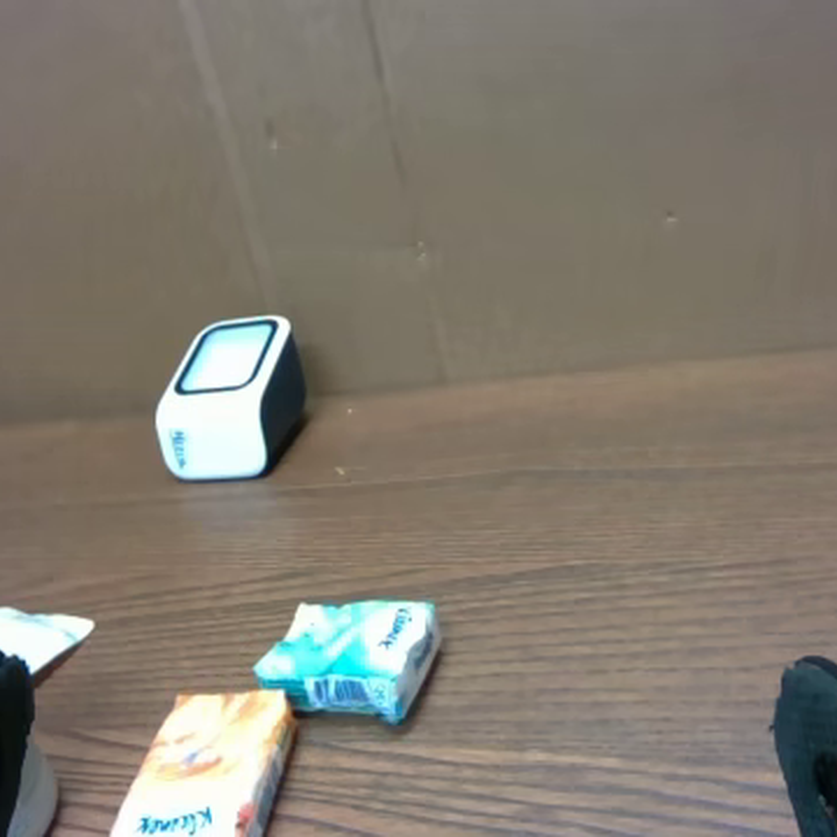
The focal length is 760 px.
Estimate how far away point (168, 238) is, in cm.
66.0
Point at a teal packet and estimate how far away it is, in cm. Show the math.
Location: (349, 661)
Edge pixels: (267, 653), (431, 664)
Span in pixels = sqrt((431 - 267)**2 + (664 - 653)**2) = 164 px
Physical span ~ 7.5 cm
Depth = focal length * physical span / span in pixels = 760 * 7.5 / 164 = 34.8 cm
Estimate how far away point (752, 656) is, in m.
0.320
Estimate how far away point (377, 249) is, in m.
0.616
